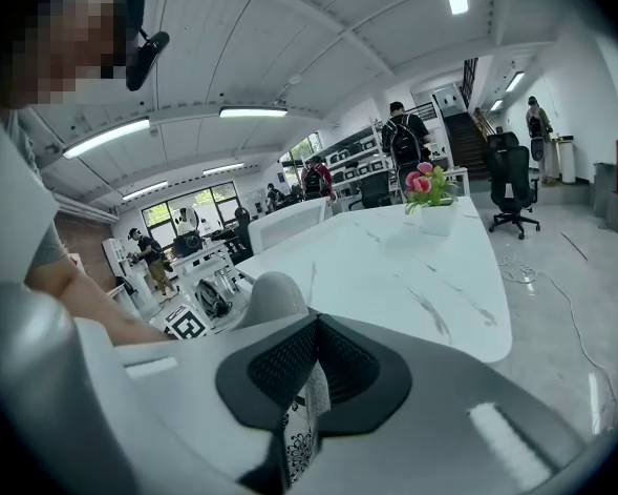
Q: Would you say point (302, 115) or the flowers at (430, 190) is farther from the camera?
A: point (302, 115)
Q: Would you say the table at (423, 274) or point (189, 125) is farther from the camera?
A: point (189, 125)
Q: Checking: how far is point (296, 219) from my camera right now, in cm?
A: 72.8 cm
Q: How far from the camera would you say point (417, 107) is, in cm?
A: 491.4 cm
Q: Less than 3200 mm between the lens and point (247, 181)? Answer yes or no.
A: no
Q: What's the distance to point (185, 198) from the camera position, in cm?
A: 444.0 cm
